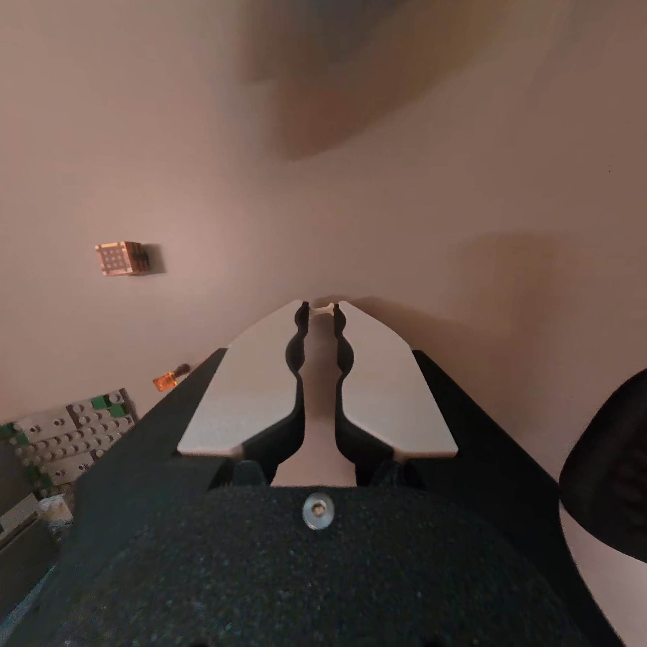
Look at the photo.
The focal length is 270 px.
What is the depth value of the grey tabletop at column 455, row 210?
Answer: Estimated at 5.8 inches.
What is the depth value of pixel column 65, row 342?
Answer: Estimated at 6.4 inches.
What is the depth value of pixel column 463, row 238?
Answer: Estimated at 5.9 inches.
